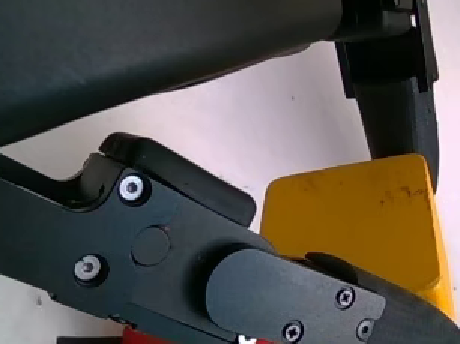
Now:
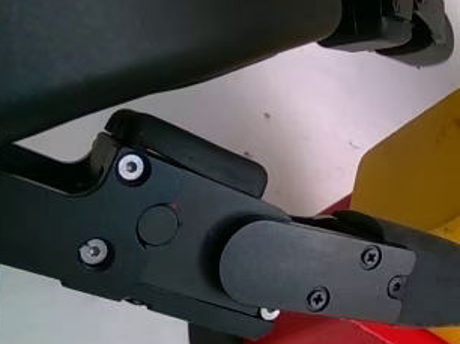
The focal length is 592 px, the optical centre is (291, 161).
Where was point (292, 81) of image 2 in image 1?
[168, 117]
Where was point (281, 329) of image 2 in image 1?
out of view
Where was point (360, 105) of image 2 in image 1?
[233, 138]
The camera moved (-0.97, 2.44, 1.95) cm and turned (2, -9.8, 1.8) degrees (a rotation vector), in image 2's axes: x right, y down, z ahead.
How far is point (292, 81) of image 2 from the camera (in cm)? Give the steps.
In image 1: (168, 117)
Lens distortion: small
Without the rotation = (168, 117) rotated by (-2, 9.8, -1.8) degrees = (270, 141)
Disparity in y = 141 - 81 = 60 px
Pixels from centre = 141 - 161 = -20 px
Depth = (focal length * move down - pixels from centre * move ahead) / disparity = (592 * 2.44 - (-20) * 1.95) / 60 = (1444.48 - (-39)) / 60 = 1483.48 / 60 = 24.7 cm
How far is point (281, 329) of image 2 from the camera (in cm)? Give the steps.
In image 1: out of view, so can't triangulate
Depth ~ 16.1 cm
